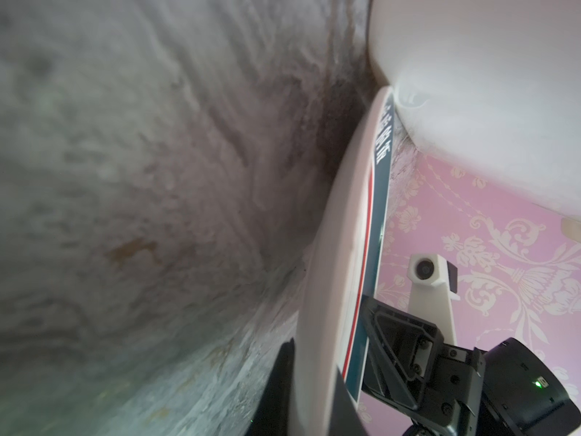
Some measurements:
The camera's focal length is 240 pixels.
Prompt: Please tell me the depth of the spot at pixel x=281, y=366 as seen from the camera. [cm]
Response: 8

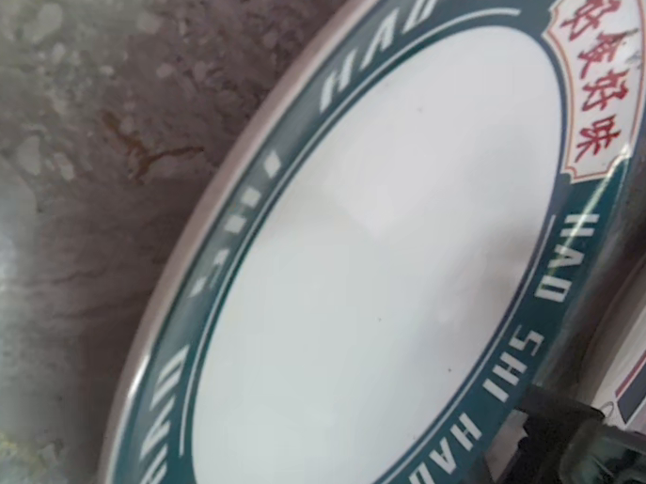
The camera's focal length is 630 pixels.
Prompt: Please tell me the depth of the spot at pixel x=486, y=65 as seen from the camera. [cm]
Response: 14

